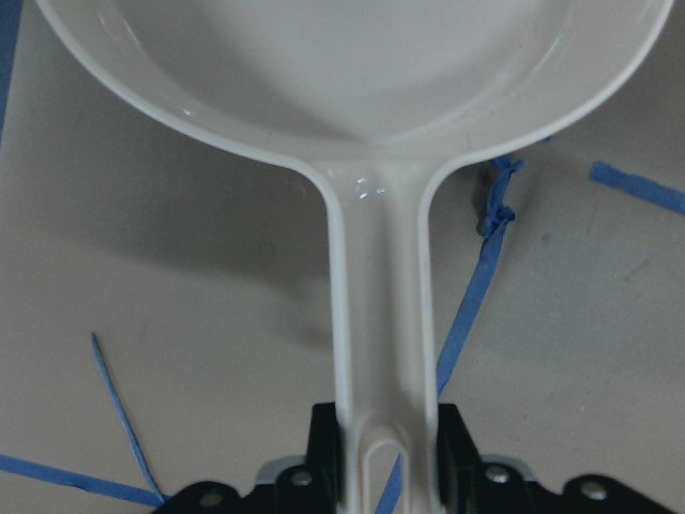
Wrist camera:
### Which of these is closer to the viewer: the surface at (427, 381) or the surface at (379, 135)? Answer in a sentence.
I'd say the surface at (427, 381).

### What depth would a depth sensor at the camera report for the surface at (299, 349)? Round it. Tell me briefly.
Looks like 25 centimeters.

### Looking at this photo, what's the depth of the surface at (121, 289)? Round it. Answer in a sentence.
The surface at (121, 289) sits about 24 centimeters away.

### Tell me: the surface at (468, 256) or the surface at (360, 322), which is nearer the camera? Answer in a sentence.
The surface at (360, 322) is nearer.

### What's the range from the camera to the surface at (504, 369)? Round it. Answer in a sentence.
The camera is 26 centimeters from the surface at (504, 369).

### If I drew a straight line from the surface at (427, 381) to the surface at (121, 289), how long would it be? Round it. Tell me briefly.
16 centimeters

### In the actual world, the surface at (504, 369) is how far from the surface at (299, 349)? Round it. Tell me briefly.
About 11 centimeters, straight-line.

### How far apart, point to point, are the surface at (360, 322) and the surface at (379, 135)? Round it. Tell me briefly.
Roughly 9 centimeters in a straight line.

